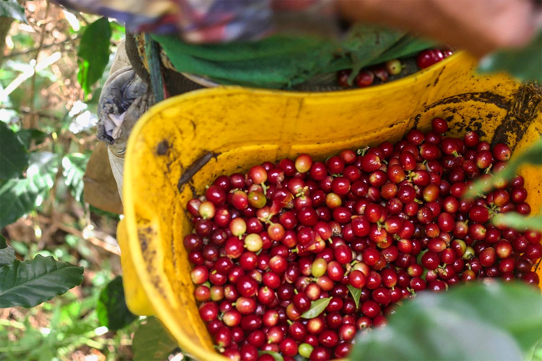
Prompt: To pick up the dark green leaf in foreground located at (94, 53), how wide is it across?
Response: 42mm

Prompt: what is distance of the dark green leaf in foreground located at (94, 53) to the camera
Response: 957mm

